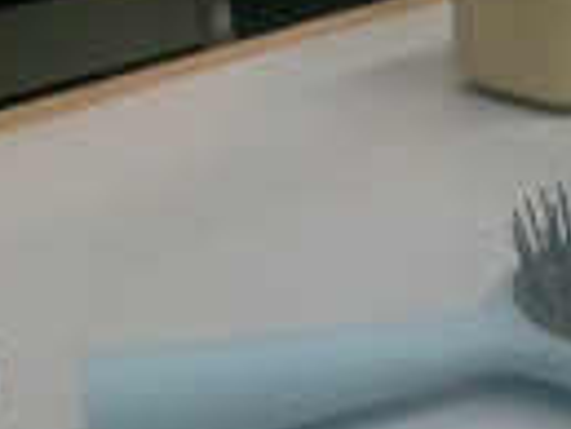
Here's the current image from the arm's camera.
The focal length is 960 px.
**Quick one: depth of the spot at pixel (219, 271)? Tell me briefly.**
12.8 inches.

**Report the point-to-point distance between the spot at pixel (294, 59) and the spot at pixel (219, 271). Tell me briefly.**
That's roughly 9.2 inches.

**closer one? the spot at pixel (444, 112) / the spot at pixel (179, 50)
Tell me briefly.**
Looks like the spot at pixel (444, 112).

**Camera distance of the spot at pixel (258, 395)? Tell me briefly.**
Approximately 8.8 inches.

